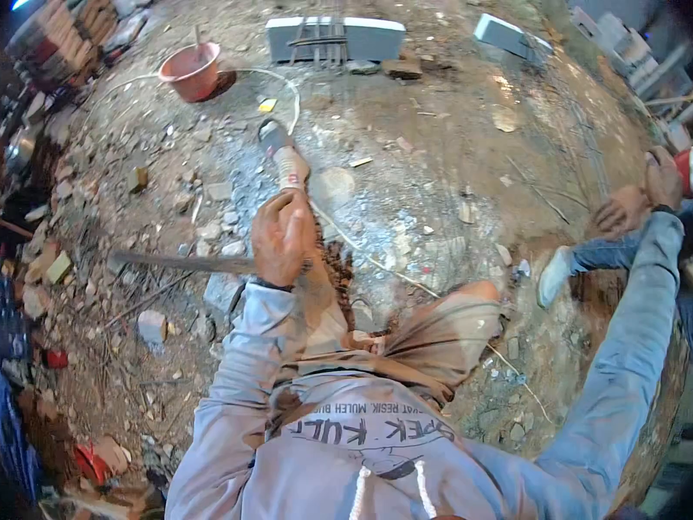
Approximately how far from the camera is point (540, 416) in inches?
29.79

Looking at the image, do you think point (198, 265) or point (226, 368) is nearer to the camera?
point (226, 368)

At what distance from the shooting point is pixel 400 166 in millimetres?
923

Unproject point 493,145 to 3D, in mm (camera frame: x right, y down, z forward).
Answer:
(655, -499, 969)

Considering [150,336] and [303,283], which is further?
[150,336]

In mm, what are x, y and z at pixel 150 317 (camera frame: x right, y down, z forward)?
(-682, 208, 732)

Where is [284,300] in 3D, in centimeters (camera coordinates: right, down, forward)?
(-8.3, 5.5, 35.1)

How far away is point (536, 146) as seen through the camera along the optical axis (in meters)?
0.988

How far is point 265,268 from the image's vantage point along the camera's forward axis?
34.8 cm

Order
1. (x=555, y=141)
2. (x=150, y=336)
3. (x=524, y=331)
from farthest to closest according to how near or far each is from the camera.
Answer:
(x=555, y=141), (x=524, y=331), (x=150, y=336)

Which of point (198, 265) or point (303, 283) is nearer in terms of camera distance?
point (303, 283)

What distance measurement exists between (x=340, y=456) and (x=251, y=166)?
35.68 inches

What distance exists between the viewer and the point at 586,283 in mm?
835

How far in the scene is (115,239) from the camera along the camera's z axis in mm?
777

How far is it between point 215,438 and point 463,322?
19.00 inches

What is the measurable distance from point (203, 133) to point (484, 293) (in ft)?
3.690

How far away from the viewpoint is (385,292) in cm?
82.4

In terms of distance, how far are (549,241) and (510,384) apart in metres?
0.611

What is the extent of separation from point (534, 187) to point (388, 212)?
2.316 ft

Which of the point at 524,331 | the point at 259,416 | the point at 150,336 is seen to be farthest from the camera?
the point at 524,331

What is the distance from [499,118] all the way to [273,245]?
126.3 centimetres

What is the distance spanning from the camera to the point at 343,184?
87.2 centimetres

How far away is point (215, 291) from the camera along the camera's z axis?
0.729m
